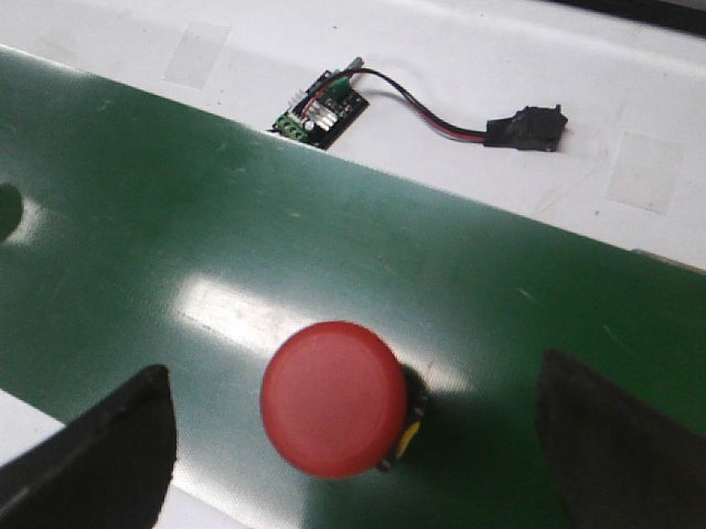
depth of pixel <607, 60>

About 30.7 centimetres.

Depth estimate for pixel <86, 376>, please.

About 22.6 centimetres.

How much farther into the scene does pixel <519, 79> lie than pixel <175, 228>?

About 7.3 centimetres.

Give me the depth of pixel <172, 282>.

About 23.1 centimetres.

